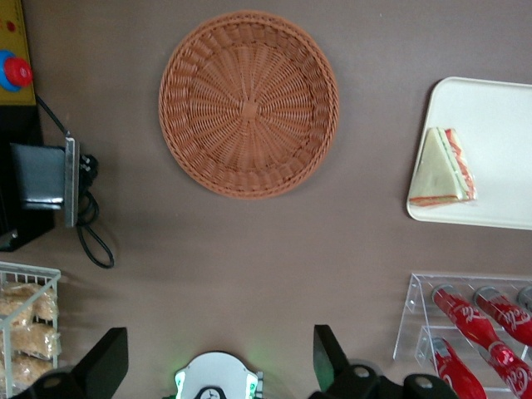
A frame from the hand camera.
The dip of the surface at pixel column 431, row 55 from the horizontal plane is 0°.
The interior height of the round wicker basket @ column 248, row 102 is 0.043 metres.
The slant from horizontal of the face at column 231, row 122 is 3°.
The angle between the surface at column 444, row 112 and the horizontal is 0°.
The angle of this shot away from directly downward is 16°.
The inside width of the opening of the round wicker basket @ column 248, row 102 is 0.277 metres.
